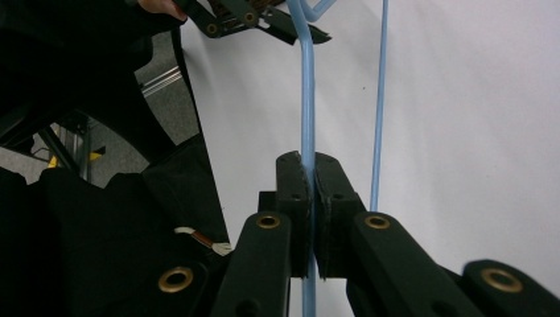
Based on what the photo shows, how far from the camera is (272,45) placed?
0.324 m

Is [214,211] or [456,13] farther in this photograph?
[214,211]

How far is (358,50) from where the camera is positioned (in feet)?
0.929

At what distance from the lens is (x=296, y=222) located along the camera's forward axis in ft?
0.256

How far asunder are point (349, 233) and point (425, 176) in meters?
0.160

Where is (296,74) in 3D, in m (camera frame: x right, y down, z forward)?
(0.017, -0.086, 0.295)

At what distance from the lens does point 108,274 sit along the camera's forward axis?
26.1 centimetres

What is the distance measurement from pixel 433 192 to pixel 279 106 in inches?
6.11

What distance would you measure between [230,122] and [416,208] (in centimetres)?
18.7

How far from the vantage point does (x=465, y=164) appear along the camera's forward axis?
0.677 ft

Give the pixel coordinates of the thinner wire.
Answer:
[379, 99]

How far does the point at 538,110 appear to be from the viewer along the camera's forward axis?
0.207 meters

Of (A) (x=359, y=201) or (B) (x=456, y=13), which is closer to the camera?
(A) (x=359, y=201)

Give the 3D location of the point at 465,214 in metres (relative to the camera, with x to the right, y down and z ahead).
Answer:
(0.126, 0.038, 0.192)

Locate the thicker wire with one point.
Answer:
(307, 99)

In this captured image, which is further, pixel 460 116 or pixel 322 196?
pixel 460 116

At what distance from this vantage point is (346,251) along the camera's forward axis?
0.079 metres

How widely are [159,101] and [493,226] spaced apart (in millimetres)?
1409

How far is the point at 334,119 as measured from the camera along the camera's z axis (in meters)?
0.257
